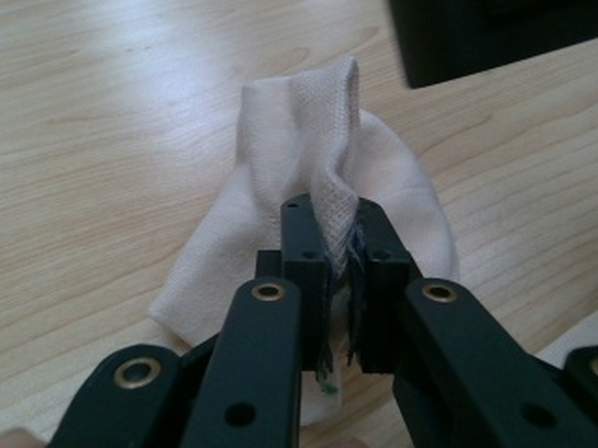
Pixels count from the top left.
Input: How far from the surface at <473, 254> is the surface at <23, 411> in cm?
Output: ~15.4 cm
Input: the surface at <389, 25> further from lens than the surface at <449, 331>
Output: yes
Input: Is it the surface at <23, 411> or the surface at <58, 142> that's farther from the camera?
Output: the surface at <58, 142>
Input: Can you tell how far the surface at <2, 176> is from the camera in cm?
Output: ~16.5 cm
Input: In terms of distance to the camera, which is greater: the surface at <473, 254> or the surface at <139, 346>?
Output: the surface at <473, 254>
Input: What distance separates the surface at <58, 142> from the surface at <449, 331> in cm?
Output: ~18.2 cm
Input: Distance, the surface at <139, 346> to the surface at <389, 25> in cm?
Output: ~24.7 cm
